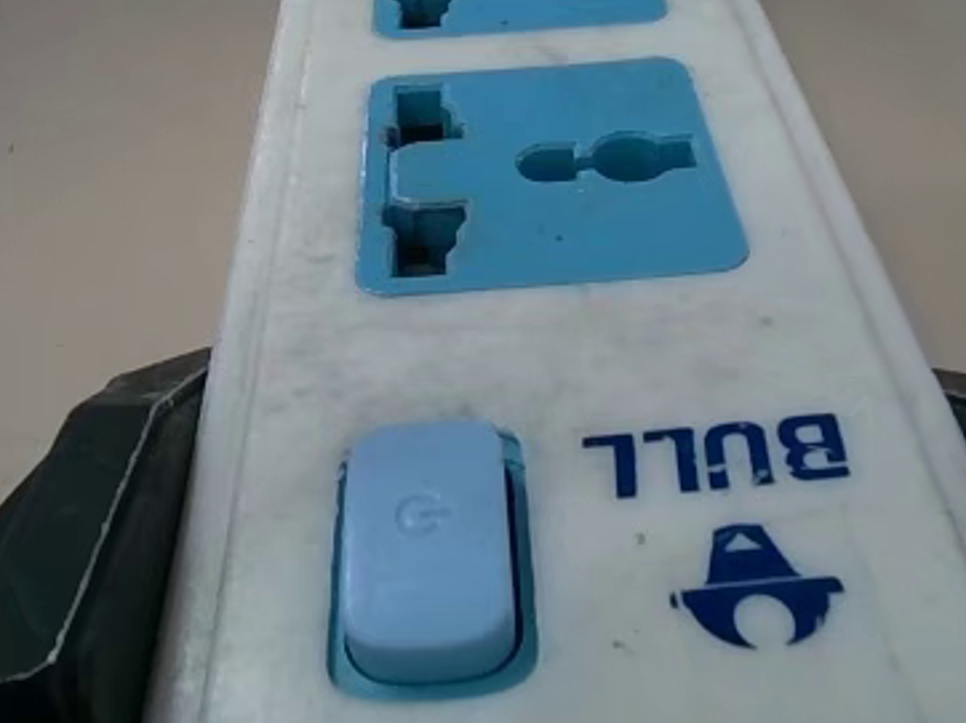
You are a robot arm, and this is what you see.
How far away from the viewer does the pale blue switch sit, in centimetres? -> Maybe 6.4 centimetres.
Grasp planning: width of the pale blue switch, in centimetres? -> About 1.0 centimetres across.
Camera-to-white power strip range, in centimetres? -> Around 8.0 centimetres.
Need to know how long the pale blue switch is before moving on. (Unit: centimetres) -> Approximately 1.6 centimetres.
